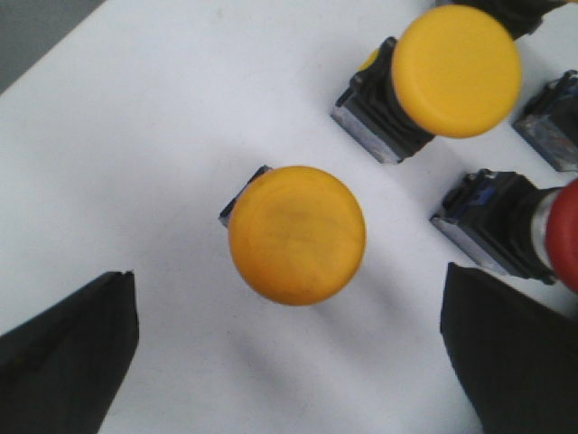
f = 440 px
Were this image turned on its side counterclockwise, would the yellow button @ (295, 223) be shown above or below the red cap @ (563, 221)?
A. above B. below
B
Looking through the camera, which side of the red cap @ (563, 221) does the yellow button @ (295, 223) sit on, left or right?
A. left B. right
A
